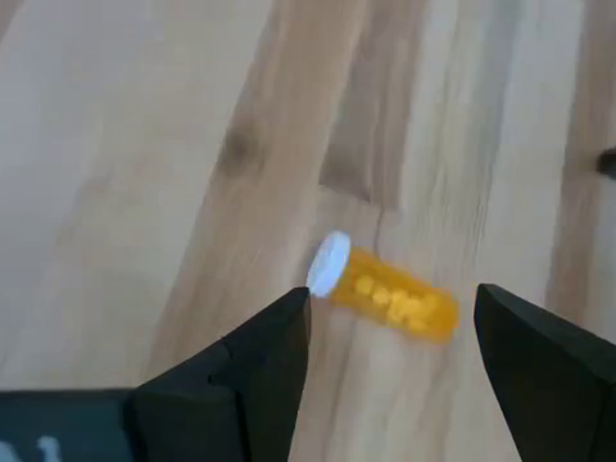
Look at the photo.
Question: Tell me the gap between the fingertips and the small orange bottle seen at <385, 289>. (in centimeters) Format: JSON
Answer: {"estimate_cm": 7.4}

